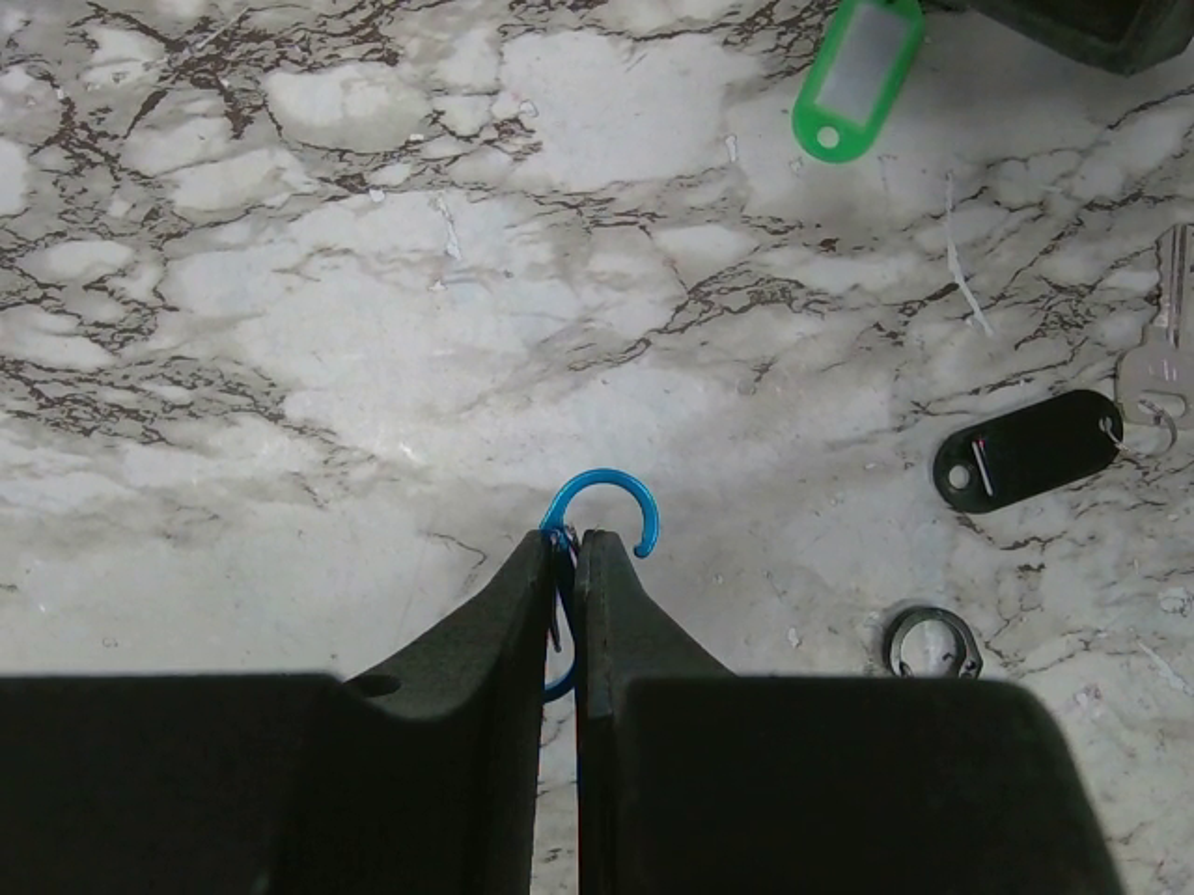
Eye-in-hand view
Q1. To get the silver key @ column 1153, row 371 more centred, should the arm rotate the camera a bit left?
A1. No.

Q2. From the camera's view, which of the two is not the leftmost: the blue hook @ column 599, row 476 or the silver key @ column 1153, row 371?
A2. The silver key.

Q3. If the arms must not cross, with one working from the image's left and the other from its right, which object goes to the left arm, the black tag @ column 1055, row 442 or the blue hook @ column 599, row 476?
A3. The blue hook.

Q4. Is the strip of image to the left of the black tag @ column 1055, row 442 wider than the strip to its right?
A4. Yes.

